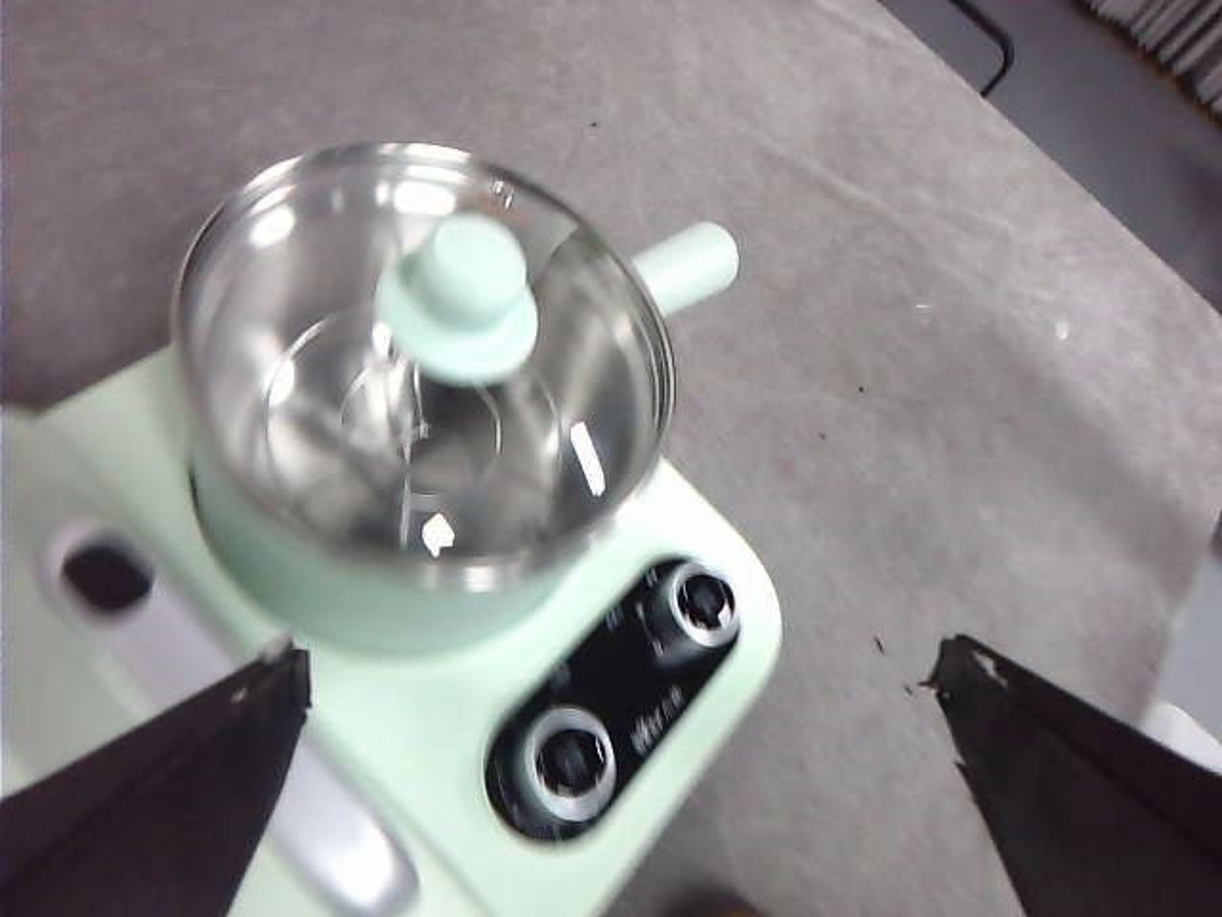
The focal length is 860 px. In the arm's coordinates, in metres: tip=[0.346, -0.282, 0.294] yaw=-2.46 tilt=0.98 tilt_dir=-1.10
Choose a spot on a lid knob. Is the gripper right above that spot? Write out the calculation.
Lid knob: at (461, 297)
Where the gripper would land: (456, 867)
Error right in the picture ≈ -0.028 m
Error up in the picture ≈ 0.131 m
Picture right, in the arm's axes = (cos(yaw), sin(yaw)) = (cos(-2.46), sin(-2.46)) = (-0.777, -0.630)
Picture up, in the arm's axes = (-sin(yaw), cos(yaw)) = (0.630, -0.777)
Move = error right · picture right + error up · picture up = -0.028 · (-0.777, -0.630) + 0.131 · (0.630, -0.777) = (0.104, -0.084) m
Goal = tip + move = (0.346, -0.282) + (0.104, -0.084) = (0.450, -0.366) m
Distance to move = √(0.104² + (-0.084)²) = 0.134 m
Lined up (within 0.02 m)? 0.134 ≥ 0.02, so no
